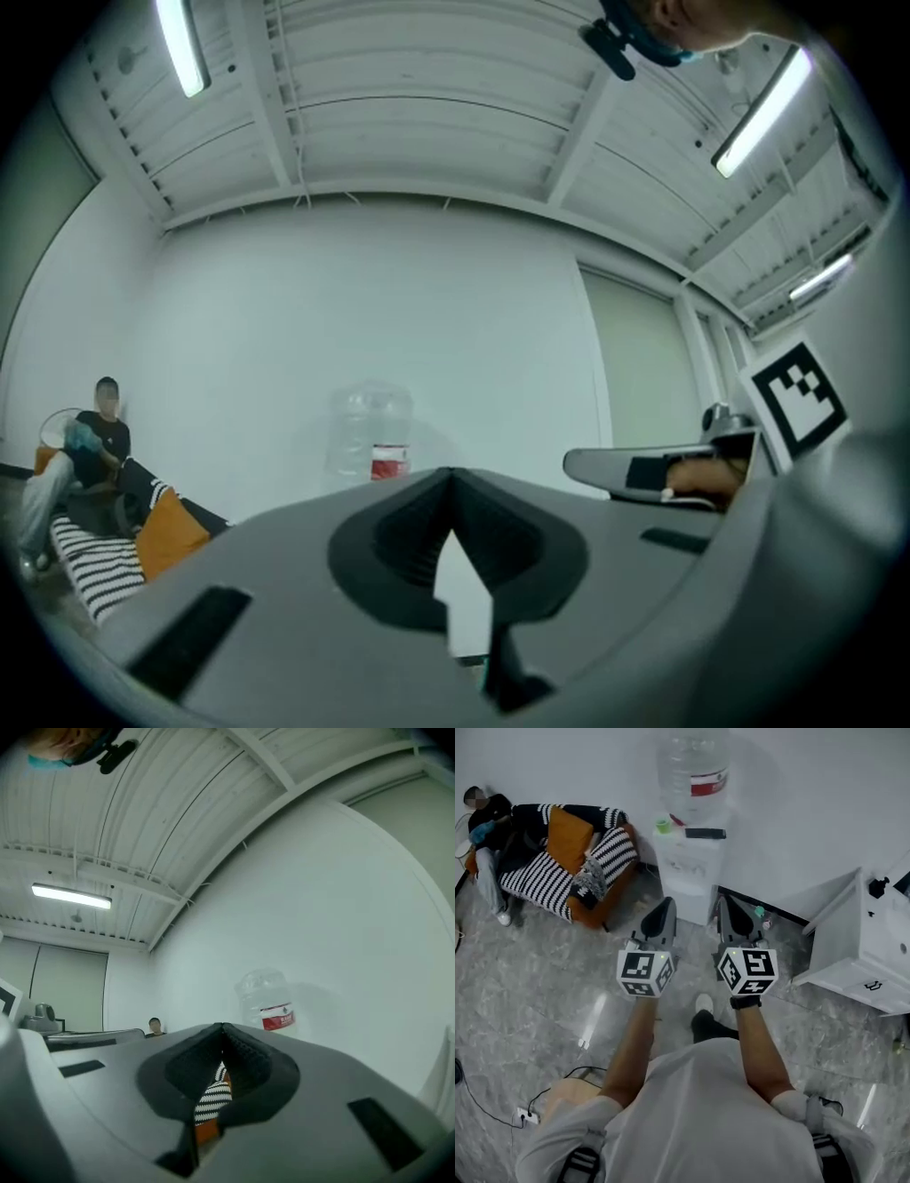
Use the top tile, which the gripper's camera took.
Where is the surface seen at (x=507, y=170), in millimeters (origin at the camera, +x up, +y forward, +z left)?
(1355, 1160, -378)

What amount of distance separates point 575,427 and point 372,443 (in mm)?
892

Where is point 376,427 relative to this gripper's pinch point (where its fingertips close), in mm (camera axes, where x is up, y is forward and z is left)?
(-121, 455, 225)

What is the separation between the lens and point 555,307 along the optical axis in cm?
115.1

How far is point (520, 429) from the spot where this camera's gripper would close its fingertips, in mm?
861

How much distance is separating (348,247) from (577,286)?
4.759 ft

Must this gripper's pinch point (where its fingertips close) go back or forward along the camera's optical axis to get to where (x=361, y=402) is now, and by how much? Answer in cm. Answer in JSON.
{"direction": "forward", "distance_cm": 46.4}

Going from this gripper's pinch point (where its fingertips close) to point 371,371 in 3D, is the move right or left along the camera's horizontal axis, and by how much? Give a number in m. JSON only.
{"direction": "left", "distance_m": 0.358}

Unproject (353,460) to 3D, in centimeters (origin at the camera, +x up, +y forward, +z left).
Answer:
(-26.1, 51.7, 27.0)

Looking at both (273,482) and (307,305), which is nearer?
(273,482)

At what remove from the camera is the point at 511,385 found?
3.113 feet

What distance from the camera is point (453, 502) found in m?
0.100

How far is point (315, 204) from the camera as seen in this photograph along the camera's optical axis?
47.46 inches

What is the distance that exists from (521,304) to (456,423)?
733 mm

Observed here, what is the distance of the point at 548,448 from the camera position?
87.6 centimetres

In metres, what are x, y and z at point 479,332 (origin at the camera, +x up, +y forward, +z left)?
(0.158, 1.019, -0.125)

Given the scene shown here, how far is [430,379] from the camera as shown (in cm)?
90.8

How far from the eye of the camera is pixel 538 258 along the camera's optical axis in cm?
127.9

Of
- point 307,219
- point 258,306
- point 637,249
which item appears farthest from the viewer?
point 637,249

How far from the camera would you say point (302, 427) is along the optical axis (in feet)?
2.486

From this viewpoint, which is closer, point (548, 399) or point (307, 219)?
point (548, 399)

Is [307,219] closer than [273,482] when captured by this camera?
No

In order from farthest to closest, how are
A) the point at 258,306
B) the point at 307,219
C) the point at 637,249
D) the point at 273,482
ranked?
the point at 637,249 → the point at 307,219 → the point at 258,306 → the point at 273,482

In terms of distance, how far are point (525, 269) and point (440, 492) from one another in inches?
54.07

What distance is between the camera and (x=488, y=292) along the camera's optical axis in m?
1.110

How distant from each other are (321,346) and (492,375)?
0.789m

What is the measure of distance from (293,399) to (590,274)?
7.295 feet
